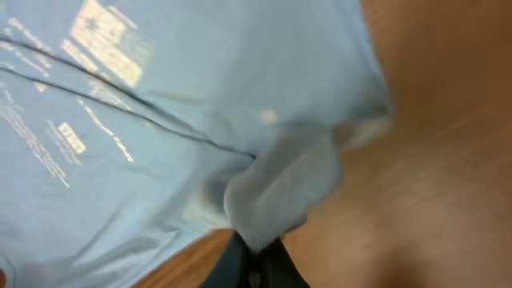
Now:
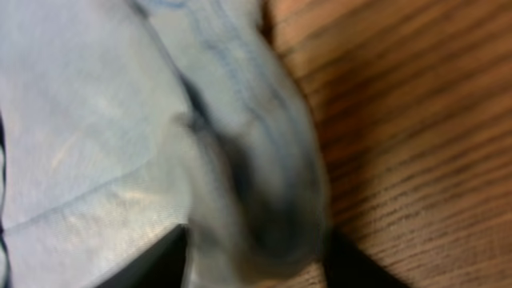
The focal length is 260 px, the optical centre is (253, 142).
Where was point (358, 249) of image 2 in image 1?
on the gripper
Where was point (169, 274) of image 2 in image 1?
on the gripper
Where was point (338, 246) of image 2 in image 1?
on the gripper
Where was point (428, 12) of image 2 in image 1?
out of view
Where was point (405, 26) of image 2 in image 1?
out of view
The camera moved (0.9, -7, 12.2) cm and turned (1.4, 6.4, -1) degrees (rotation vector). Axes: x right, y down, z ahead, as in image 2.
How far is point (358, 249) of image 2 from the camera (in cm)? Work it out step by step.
Same point in image 1: it moves with the camera, so can't triangulate
Depth by eye ~ 7.1 cm
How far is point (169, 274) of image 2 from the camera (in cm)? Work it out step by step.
Same point in image 1: it moves with the camera, so can't triangulate
Depth by eye ~ 7.1 cm
